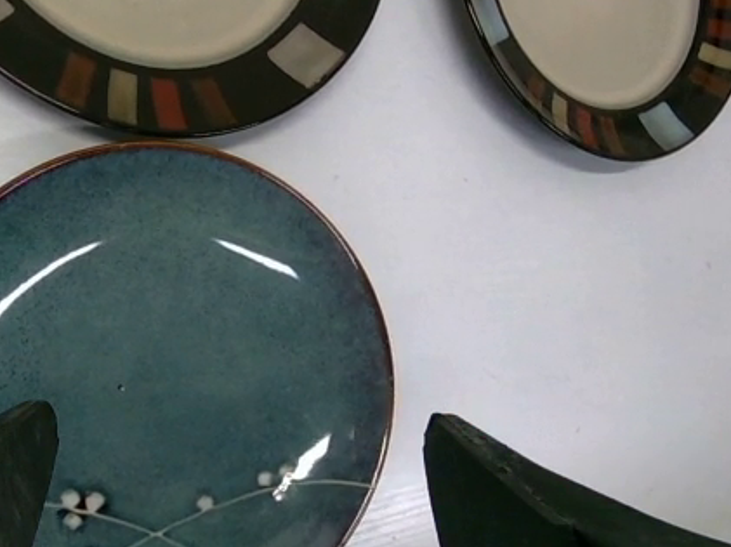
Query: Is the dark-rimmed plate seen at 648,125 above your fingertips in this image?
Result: yes
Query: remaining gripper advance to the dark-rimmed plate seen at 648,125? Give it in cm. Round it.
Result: 26 centimeters
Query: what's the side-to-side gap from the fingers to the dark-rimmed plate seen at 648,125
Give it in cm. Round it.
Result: 22 centimeters right
